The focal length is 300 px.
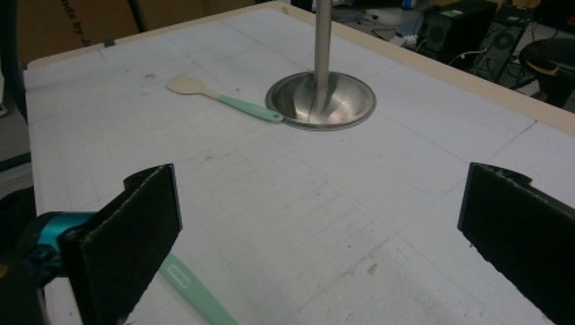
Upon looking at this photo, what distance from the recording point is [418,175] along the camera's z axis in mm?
291

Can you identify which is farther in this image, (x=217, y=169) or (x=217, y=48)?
(x=217, y=48)

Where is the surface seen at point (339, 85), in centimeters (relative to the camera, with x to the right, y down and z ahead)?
(7.2, -10.5, 40.5)

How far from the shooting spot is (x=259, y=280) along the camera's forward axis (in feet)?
0.723

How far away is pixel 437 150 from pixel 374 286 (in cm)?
17.4

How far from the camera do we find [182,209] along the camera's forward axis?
0.272 metres

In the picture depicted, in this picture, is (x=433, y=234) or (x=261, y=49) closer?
(x=433, y=234)

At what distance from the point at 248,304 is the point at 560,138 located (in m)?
0.369

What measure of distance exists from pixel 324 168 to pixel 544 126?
0.871ft

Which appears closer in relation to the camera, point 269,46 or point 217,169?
point 217,169

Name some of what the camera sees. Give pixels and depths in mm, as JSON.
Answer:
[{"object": "green handle", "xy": [193, 290], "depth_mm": 211}]

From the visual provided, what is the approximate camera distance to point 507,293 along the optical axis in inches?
8.13

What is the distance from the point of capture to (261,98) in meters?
0.406

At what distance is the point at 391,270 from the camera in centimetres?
22.2

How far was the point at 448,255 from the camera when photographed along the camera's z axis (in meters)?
0.229

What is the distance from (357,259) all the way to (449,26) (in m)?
1.527

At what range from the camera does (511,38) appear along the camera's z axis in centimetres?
136.2

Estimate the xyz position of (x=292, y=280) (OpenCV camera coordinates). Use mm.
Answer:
(3, 89, 219)
